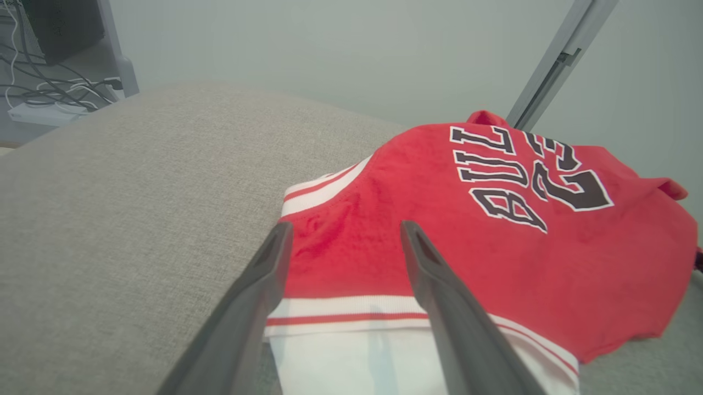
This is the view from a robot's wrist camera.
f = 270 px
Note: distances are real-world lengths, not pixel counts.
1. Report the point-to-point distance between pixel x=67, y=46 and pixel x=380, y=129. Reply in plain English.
The direct distance between pixel x=67, y=46 and pixel x=380, y=129 works out to 167.6 cm.
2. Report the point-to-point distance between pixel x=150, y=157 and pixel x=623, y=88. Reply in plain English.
The direct distance between pixel x=150, y=157 and pixel x=623, y=88 works out to 82.0 cm.
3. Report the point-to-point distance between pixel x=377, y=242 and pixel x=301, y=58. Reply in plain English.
The direct distance between pixel x=377, y=242 and pixel x=301, y=58 works out to 58.5 cm.
